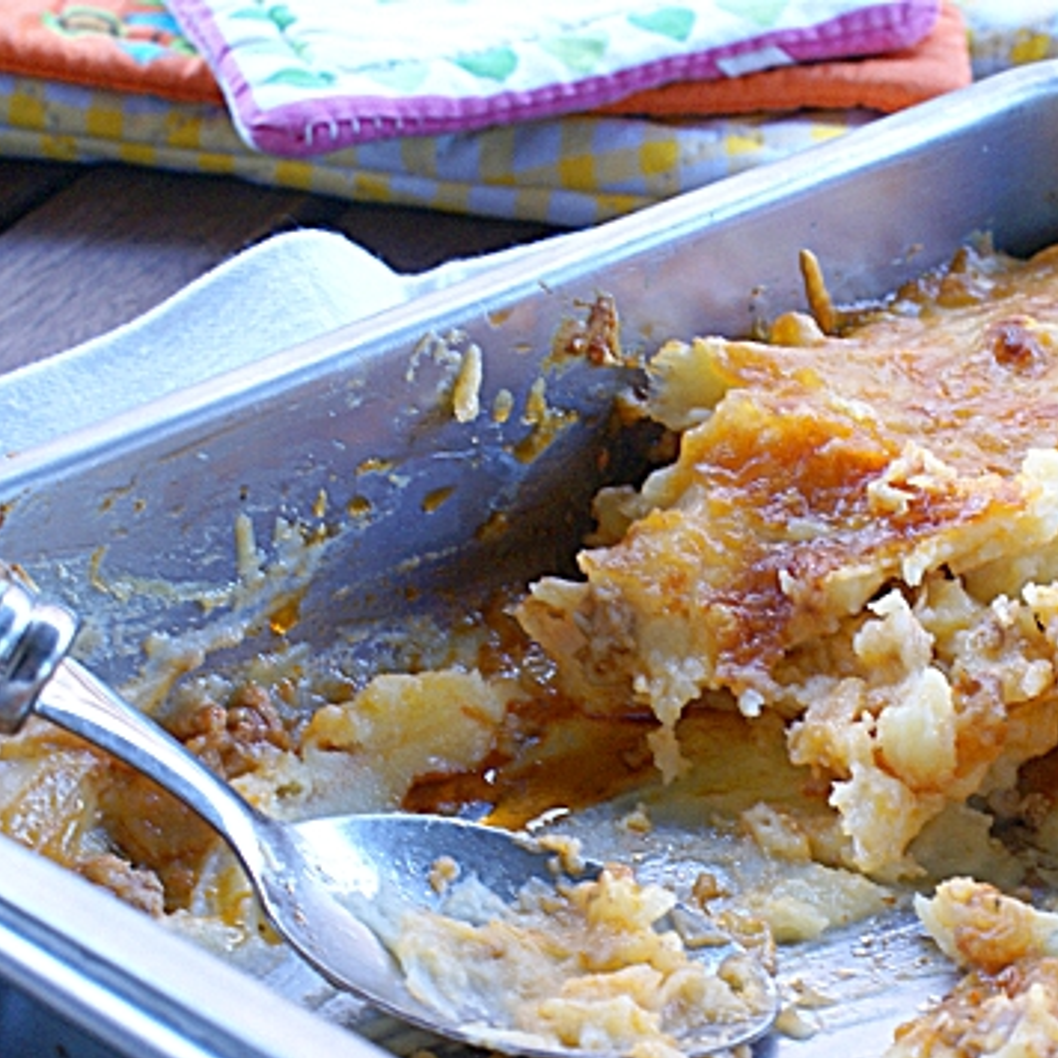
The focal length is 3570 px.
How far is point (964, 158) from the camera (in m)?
0.711
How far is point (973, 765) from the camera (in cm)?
62.4
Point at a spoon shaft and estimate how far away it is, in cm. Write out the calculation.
Location: (153, 756)
Edges: (52, 676), (268, 860)
Span in pixels = √((268 - 52)² + (860 - 676)²) = 284 px
Actual span ≈ 4.5 cm
Distance = focal length · actual span / span in pixels = 3570 · 4.5 / 284 = 56.6 cm
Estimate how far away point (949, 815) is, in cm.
63.6
